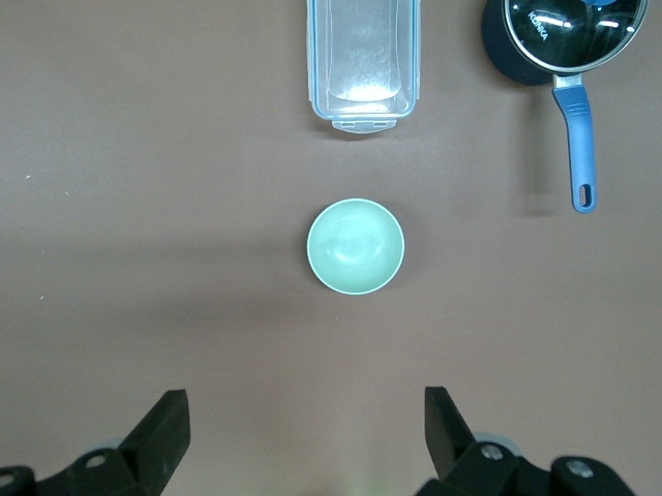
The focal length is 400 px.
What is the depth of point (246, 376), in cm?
63.2
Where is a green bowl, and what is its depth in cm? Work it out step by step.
Position in the image: (355, 237)
Opposite edges: (307, 246), (403, 246)
Size in pixels = 403 - 307 = 96 px
Actual size ~ 13.7 cm
Distance from the camera = focal length * actual size / size in pixels = 400 * 13.7 / 96 = 57.1 cm
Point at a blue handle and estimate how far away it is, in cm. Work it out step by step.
Position in the image: (571, 98)
Opposite edges: (569, 86), (591, 211)
Size in pixels = sqrt((591 - 569)**2 + (211 - 86)**2) = 127 px
Actual size ~ 16.1 cm
Distance from the camera = focal length * actual size / size in pixels = 400 * 16.1 / 127 = 50.7 cm
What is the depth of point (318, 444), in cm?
65.0
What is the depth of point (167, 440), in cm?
13.0
